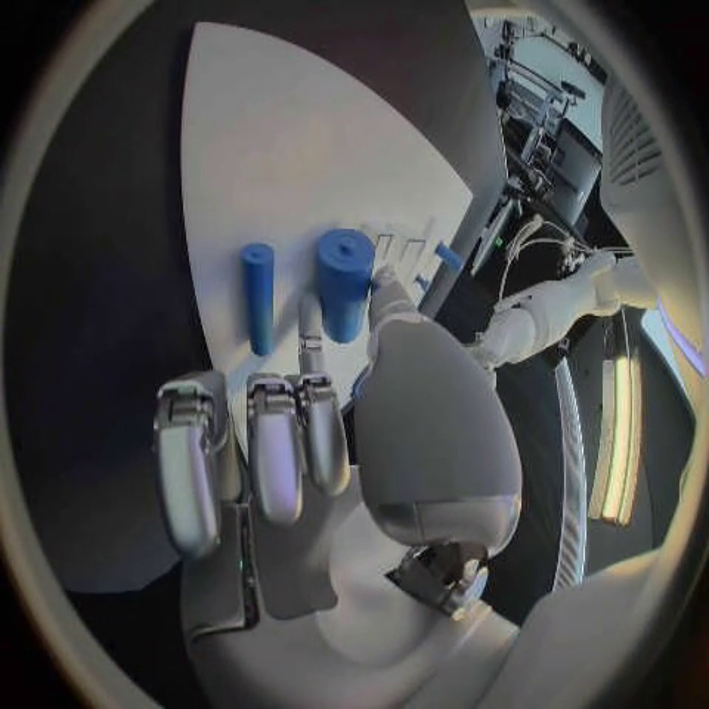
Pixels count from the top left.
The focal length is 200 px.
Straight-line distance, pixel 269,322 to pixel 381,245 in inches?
3.7 inches
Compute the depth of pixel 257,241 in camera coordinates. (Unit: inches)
3.2 inches
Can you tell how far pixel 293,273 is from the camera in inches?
4.3 inches
